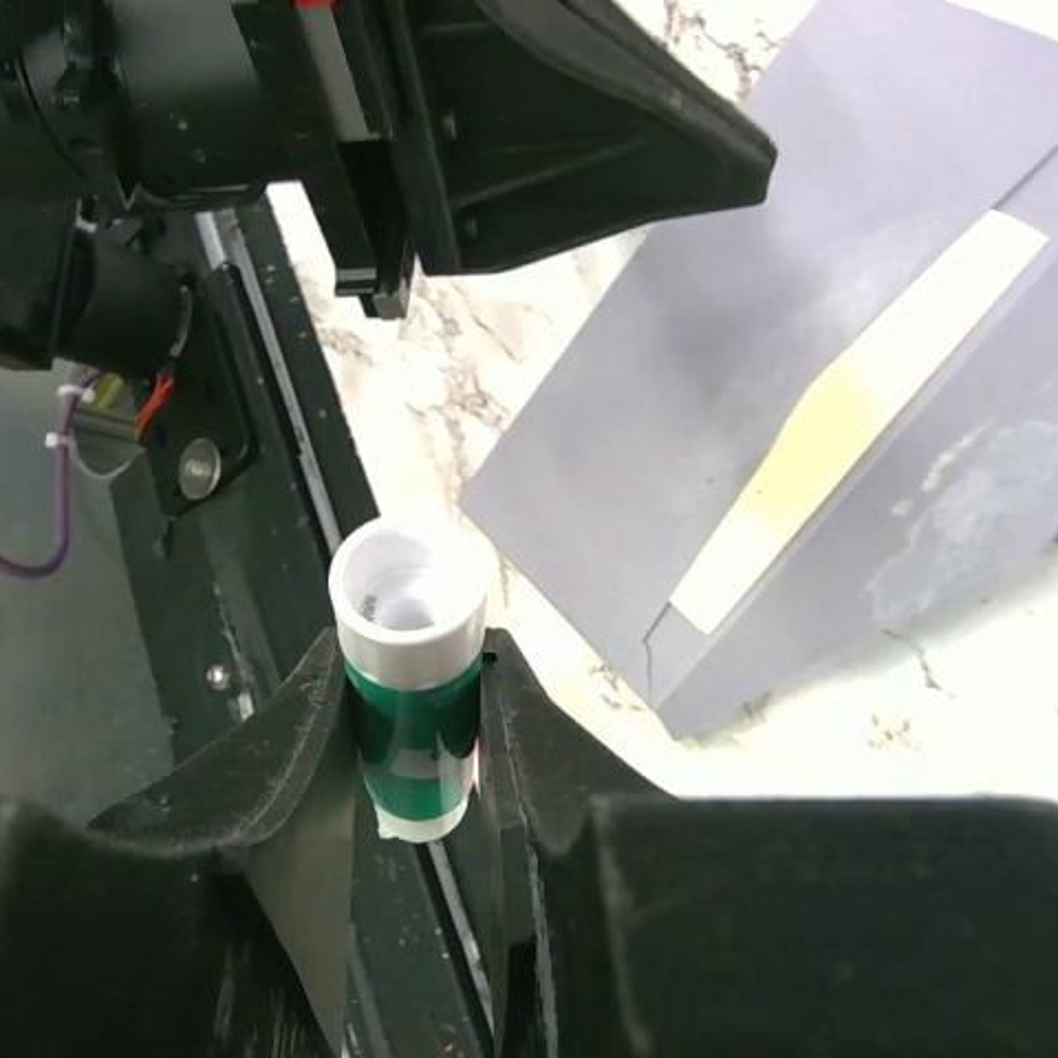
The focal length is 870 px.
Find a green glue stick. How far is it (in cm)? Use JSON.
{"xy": [404, 578], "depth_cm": 11.0}
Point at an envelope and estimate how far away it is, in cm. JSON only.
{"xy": [836, 402], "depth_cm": 26.0}
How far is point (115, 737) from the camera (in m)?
0.45
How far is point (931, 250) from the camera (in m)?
0.25
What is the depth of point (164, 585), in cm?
43.8
